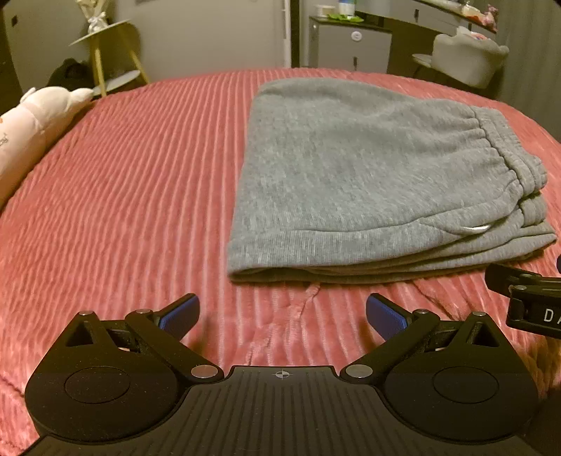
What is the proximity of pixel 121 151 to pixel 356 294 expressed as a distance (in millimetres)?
355

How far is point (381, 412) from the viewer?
4.6 centimetres

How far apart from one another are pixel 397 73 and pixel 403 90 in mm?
1186

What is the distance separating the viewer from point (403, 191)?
0.655 feet

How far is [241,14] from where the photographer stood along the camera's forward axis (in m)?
1.300

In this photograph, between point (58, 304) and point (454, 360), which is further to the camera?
point (58, 304)

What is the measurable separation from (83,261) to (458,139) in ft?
1.364

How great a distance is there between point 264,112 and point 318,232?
0.153 meters

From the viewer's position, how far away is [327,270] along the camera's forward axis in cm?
18.9

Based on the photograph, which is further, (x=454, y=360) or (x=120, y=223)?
(x=120, y=223)

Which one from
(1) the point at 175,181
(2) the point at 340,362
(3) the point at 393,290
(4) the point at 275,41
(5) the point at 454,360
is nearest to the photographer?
(5) the point at 454,360

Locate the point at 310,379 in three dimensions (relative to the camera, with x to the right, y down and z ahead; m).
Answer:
(0.008, 0.038, 0.060)

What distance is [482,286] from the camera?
0.186 meters

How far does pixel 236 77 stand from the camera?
466 mm

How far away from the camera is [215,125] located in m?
0.345

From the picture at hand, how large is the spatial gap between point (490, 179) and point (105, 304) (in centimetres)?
37.0

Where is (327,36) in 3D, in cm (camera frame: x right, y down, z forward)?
(25.2, -104.1, 110.9)

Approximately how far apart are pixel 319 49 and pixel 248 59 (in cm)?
63.2

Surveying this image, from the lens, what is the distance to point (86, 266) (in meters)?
0.205

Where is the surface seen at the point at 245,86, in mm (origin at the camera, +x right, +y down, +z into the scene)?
(-63, -266, 429)

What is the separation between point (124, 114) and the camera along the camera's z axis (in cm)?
40.3

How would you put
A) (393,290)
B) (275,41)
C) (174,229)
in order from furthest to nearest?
(275,41) > (174,229) > (393,290)

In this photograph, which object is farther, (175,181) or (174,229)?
(175,181)
